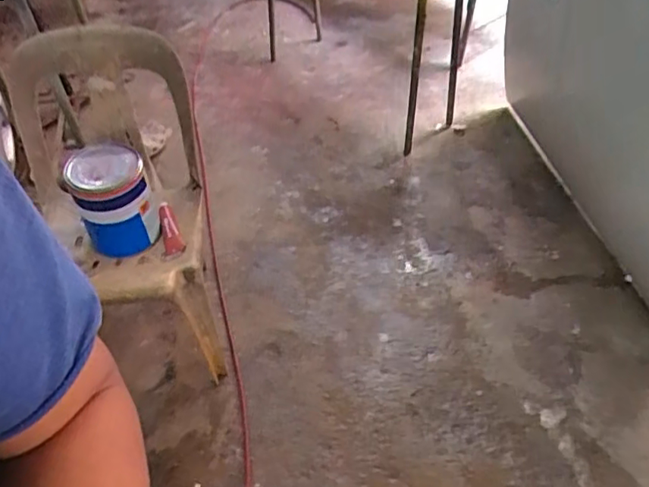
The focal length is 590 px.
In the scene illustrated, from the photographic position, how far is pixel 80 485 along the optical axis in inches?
12.87

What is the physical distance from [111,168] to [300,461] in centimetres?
79.2

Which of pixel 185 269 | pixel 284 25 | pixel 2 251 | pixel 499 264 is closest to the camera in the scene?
pixel 2 251

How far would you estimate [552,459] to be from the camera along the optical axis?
4.507 feet

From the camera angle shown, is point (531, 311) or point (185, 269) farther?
point (531, 311)

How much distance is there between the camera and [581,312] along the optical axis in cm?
161.7

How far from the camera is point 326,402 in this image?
1482 mm

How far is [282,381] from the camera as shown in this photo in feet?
5.025

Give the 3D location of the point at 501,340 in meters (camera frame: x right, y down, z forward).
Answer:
(0.478, 0.263, 1.589)

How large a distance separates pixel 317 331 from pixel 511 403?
1.730ft

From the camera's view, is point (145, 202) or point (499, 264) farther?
point (499, 264)

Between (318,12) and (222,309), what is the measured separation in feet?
3.710

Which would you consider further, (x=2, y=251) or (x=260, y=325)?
(x=260, y=325)

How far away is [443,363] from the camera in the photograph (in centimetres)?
154.4

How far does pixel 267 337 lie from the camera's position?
1609mm

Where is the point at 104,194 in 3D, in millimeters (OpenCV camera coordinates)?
(-459, -102, 1226)

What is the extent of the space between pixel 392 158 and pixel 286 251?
660 millimetres

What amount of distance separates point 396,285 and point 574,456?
2.123 ft

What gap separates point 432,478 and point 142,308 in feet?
2.821

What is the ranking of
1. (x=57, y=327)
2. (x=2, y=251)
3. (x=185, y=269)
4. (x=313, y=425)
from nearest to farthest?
(x=2, y=251) → (x=57, y=327) → (x=185, y=269) → (x=313, y=425)

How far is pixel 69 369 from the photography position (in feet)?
1.063

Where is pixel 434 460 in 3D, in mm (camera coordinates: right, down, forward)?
(260, 512, 1386)

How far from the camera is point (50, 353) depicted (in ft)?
1.002
